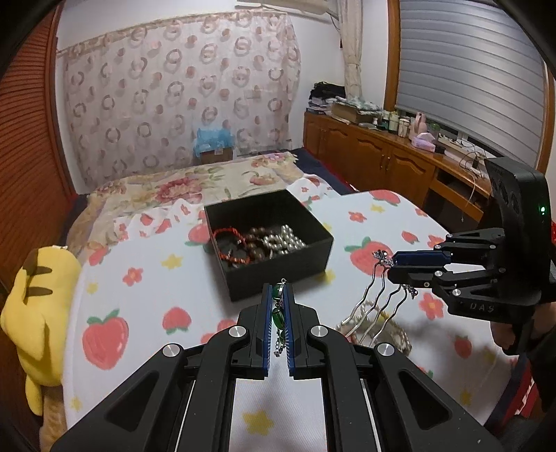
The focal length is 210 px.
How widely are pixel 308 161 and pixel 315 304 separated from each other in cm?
125.5

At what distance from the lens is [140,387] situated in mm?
46

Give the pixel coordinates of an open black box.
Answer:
(278, 278)

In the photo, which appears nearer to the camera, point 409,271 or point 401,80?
point 409,271

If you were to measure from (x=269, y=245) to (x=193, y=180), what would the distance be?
1010mm

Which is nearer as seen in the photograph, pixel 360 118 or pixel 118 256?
pixel 118 256

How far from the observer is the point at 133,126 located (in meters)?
1.406

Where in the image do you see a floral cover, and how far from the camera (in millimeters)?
[181, 184], 1085 millimeters

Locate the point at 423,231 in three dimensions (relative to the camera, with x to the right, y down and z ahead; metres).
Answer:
(0.288, -0.011, 0.352)

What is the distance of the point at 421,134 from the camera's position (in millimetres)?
1075

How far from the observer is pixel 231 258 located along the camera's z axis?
0.877 ft

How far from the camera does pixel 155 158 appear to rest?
1.688m

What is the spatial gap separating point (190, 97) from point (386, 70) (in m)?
1.813

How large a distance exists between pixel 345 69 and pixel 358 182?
1.226m

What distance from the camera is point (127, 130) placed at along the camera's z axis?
55.10 inches

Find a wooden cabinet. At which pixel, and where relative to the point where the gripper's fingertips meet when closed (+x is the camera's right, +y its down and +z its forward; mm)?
(379,163), offset (757, -579, 1263)

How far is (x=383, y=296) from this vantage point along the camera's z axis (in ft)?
0.796

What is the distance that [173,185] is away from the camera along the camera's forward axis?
108.1 centimetres

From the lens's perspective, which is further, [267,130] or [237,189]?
[267,130]

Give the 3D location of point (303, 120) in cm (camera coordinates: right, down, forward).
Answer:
(28.0, -126.9, 209.1)

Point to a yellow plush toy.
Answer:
(35, 313)
